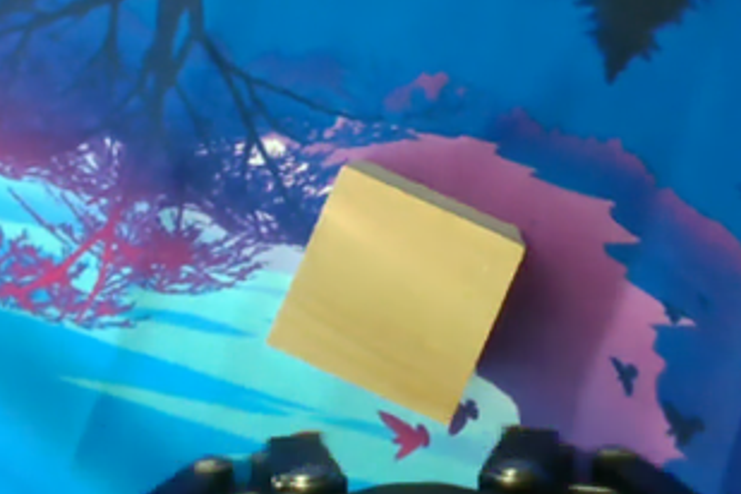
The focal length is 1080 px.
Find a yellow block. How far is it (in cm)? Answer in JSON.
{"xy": [411, 262], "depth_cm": 31.8}
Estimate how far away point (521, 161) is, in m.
0.375
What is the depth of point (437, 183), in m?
0.376
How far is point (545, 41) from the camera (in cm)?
37.5
